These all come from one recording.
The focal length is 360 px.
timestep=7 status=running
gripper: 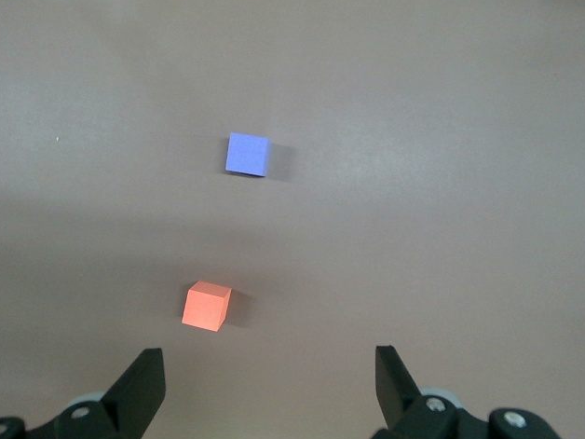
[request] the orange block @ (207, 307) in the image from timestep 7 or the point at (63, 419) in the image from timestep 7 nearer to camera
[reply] The point at (63, 419) in the image from timestep 7.
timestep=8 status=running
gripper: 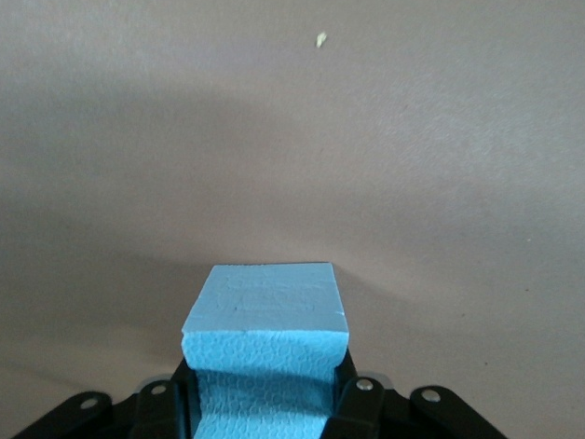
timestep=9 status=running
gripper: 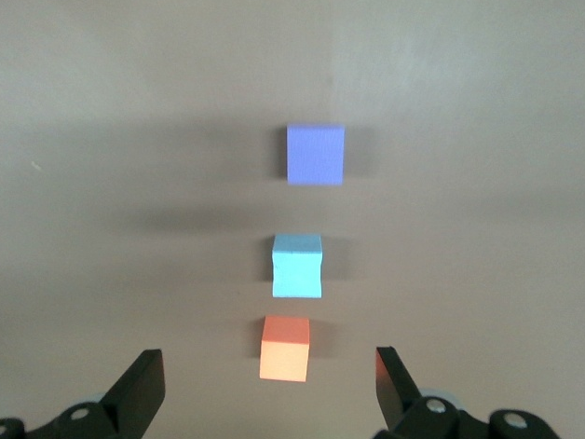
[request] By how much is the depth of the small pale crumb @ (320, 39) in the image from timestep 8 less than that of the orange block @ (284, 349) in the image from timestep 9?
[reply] 0.311 meters.
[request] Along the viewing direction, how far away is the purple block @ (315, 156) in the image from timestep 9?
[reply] 0.376 meters.
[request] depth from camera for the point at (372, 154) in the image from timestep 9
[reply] 0.431 meters.
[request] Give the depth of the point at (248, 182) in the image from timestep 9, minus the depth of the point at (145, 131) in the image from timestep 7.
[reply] -0.184 meters.
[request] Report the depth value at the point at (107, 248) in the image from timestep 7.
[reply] 0.657 meters.
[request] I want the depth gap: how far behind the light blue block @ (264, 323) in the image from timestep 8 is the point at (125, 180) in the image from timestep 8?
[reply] 0.034 meters.
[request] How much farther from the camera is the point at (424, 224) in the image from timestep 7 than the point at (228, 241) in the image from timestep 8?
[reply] 0.454 meters.
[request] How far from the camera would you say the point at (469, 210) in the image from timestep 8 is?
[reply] 0.169 meters.
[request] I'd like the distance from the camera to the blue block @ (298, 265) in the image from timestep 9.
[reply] 0.417 meters.
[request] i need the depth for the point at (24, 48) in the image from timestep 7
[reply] 0.624 meters.
